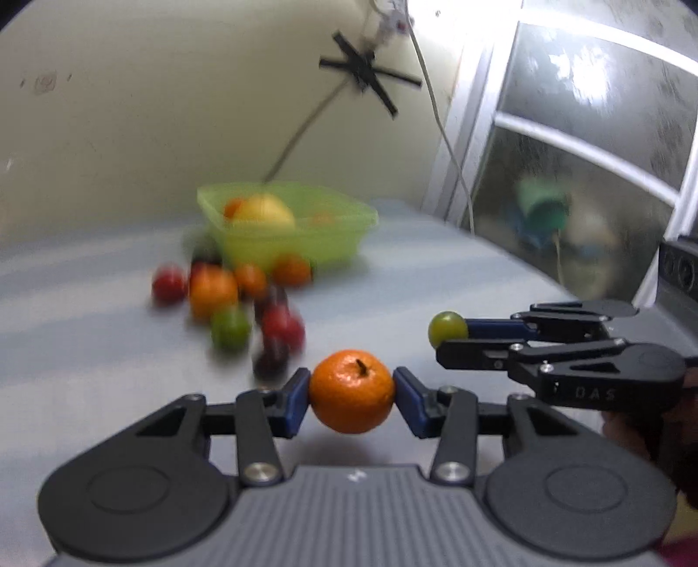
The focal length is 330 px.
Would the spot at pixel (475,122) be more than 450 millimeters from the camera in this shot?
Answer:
yes
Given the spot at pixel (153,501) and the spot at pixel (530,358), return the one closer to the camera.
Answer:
the spot at pixel (153,501)
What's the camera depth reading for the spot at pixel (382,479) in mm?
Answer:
~57 millimeters
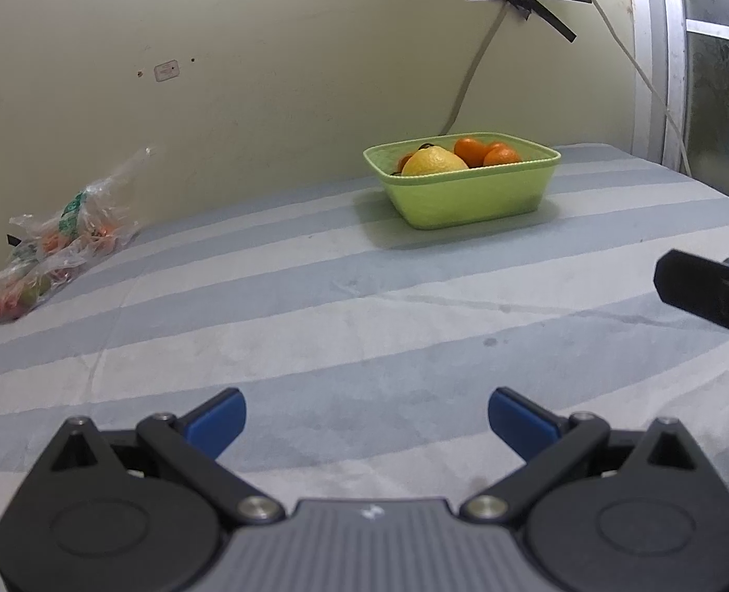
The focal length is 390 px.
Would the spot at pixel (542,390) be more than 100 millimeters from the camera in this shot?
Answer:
yes
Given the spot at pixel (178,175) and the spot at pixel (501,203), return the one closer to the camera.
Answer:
the spot at pixel (501,203)
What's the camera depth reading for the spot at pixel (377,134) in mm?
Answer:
~521 millimeters
